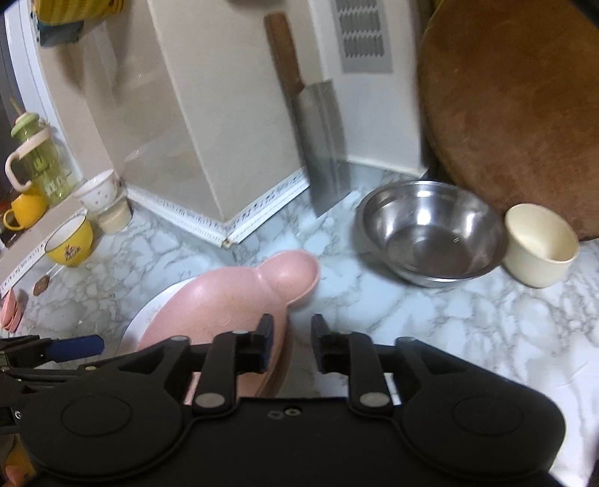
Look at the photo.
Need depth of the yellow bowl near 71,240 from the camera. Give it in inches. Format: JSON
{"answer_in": 17.5}
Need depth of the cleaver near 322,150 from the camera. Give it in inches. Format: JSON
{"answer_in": 15.4}
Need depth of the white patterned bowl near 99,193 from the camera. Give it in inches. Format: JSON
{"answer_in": 18.9}
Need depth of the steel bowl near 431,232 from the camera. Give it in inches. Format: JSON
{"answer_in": 14.1}
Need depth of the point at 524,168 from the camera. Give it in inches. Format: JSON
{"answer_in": 10.0}
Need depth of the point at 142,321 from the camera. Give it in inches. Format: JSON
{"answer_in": 11.4}
